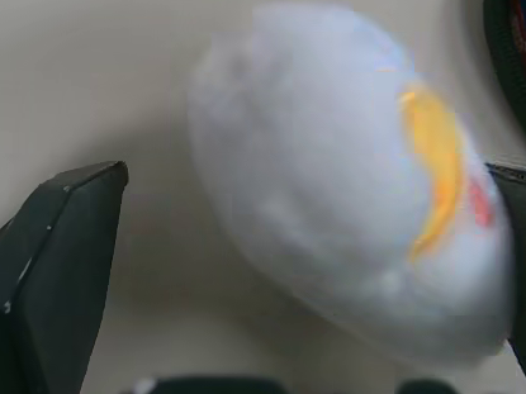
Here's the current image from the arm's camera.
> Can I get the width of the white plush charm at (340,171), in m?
0.041 metres
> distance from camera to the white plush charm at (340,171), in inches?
2.7 inches
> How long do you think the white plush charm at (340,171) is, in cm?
6.7 centimetres
